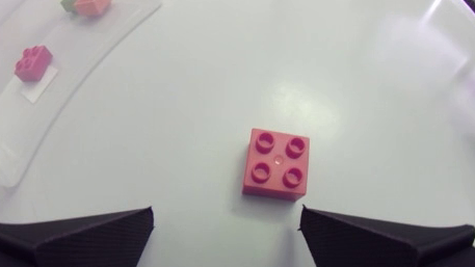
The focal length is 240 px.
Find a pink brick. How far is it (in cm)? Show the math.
Pixel: (279, 151)
Endpoints: (247, 160), (306, 168)
Size in pixels = sqrt((306 - 247)**2 + (168 - 160)**2) = 60 px
Real size ~ 3.0 cm
Distance = focal length * real size / size in pixels = 240 * 3.0 / 60 = 12.0 cm
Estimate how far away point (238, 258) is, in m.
0.116
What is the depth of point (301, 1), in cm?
19.2
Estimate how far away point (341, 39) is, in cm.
17.1
